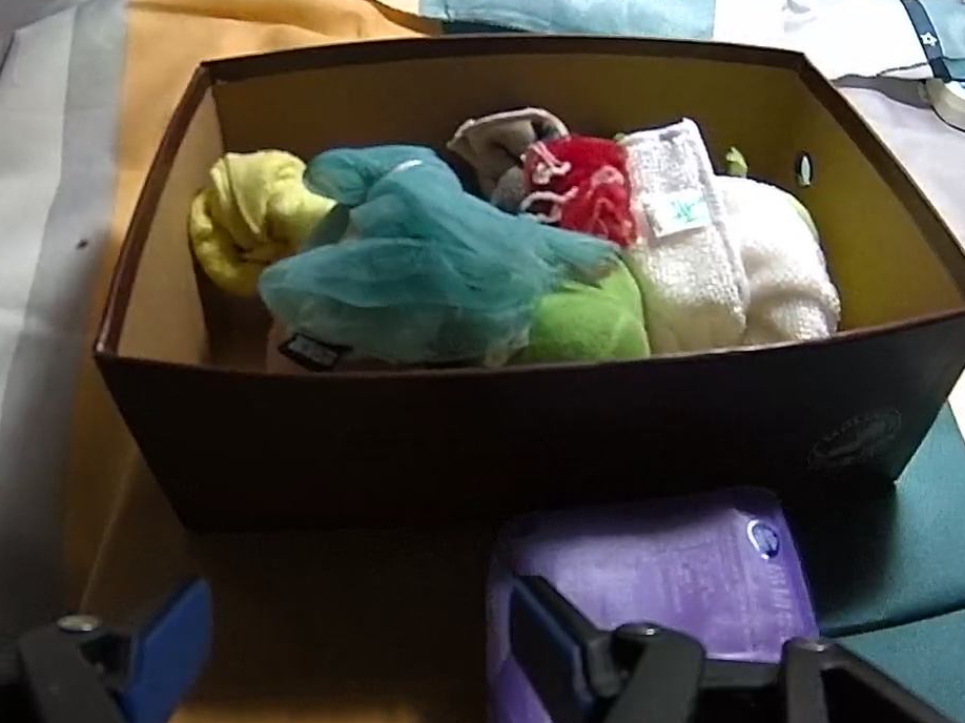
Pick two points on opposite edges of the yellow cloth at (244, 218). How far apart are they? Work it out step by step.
True span: about 6.7 cm
Opposite edges: (199, 263), (302, 161)
Span in the image = sqrt((302 - 199)^2 + (263 - 161)^2) = 145 px
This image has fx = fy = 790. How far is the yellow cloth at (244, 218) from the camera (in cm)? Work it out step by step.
Depth = focal length * true span / span in the image = 790 * 6.7 / 145 = 36.5 cm
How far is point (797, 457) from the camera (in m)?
0.266
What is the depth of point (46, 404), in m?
0.385
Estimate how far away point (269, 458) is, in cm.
26.4
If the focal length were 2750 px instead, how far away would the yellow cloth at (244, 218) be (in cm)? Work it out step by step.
Depth = focal length * true span / span in the image = 2750 * 6.7 / 145 = 127.1 cm
